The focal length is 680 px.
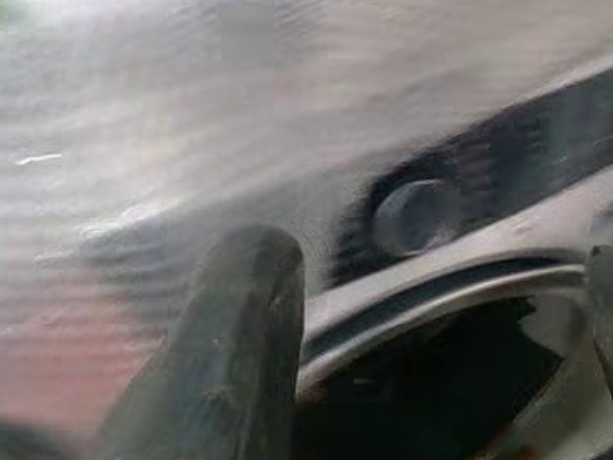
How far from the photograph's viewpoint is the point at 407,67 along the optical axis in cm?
29.1

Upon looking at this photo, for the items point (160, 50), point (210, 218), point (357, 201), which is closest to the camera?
point (160, 50)

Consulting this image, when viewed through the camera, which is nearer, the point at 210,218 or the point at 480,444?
the point at 210,218

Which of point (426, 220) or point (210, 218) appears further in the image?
point (426, 220)

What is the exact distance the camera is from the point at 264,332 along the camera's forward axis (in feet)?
0.242

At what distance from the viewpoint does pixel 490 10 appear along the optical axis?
0.285 metres

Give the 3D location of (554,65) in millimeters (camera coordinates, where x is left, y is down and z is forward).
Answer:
(-136, -90, 353)

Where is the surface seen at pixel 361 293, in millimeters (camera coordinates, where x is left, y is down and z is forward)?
(-37, 41, 440)

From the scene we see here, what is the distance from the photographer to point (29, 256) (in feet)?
0.800

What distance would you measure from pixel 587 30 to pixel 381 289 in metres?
0.210

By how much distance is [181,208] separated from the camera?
26.9 cm

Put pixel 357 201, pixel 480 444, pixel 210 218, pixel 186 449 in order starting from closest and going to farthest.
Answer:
pixel 186 449 < pixel 210 218 < pixel 357 201 < pixel 480 444

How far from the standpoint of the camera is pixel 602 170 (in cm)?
46.6

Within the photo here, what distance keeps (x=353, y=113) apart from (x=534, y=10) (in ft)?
0.329

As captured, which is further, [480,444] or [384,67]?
[480,444]

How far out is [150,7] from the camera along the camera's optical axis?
0.207m

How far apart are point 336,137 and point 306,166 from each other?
1.9 cm

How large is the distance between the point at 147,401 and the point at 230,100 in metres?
0.196

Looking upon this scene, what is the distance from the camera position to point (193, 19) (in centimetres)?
21.6

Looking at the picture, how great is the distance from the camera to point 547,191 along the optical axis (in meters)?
0.452

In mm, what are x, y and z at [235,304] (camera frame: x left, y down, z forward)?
(8, 8, 76)

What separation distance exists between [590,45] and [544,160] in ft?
0.293

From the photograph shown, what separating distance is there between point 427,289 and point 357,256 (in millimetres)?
101
